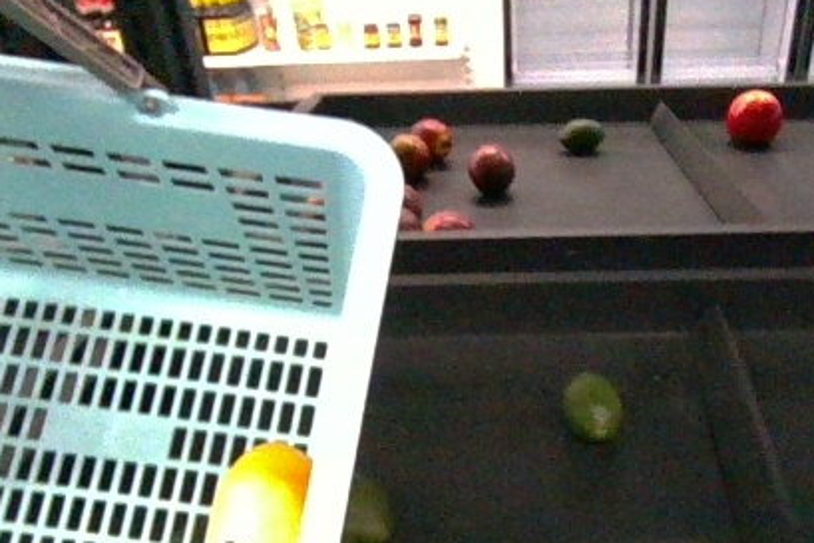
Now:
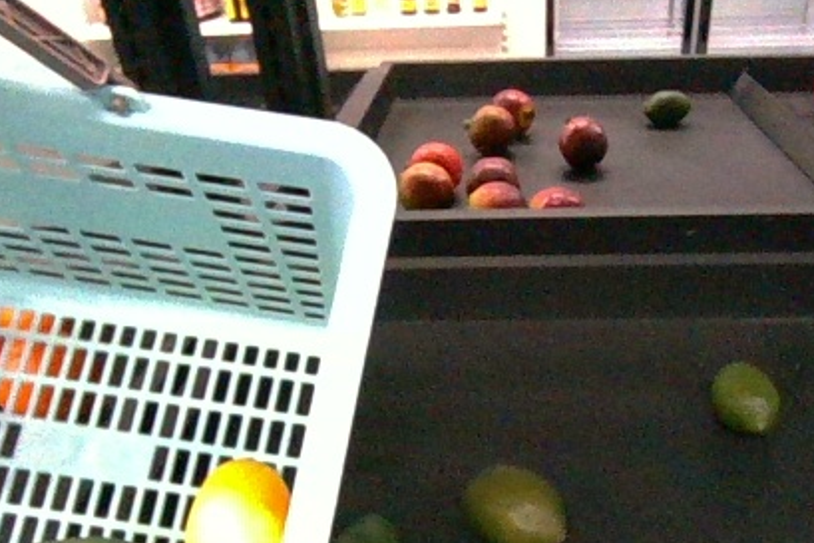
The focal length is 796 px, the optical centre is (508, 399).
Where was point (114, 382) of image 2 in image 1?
[134, 368]
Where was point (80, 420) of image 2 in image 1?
[103, 404]
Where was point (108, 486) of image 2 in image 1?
[130, 465]
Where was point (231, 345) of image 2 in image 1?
[243, 332]
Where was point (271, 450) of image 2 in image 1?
[282, 429]
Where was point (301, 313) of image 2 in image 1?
[310, 301]
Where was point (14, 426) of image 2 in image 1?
[41, 410]
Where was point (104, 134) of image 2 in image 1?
[135, 133]
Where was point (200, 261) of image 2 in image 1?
[216, 252]
